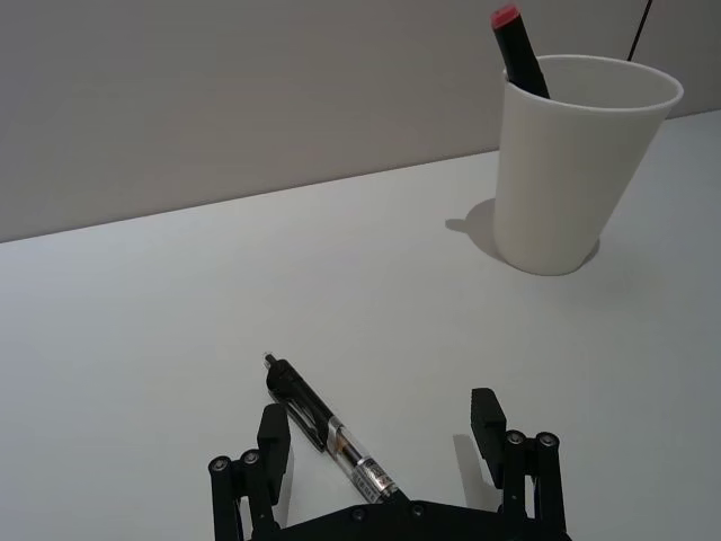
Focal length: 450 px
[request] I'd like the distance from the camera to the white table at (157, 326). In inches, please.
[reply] 10.2 inches from the camera.
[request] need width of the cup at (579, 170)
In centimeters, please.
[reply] That'd be about 7.6 centimeters.
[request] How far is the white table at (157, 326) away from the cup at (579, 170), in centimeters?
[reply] Somewhere around 24.9 centimeters.
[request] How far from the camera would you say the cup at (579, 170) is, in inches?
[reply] 9.0 inches or so.
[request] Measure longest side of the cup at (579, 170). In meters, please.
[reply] About 0.130 meters, I think.
